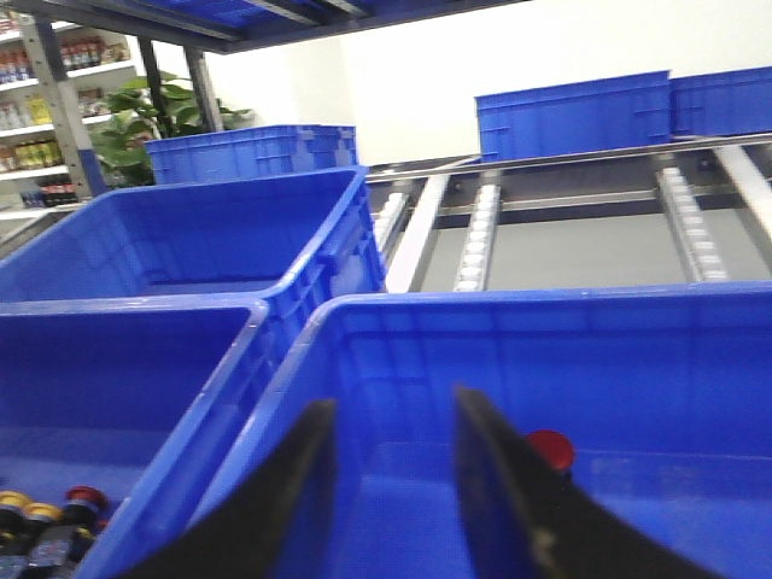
in my own camera frame should I move up or down so I'm pointing straight at the dark red domed button @ 553,445
=> down
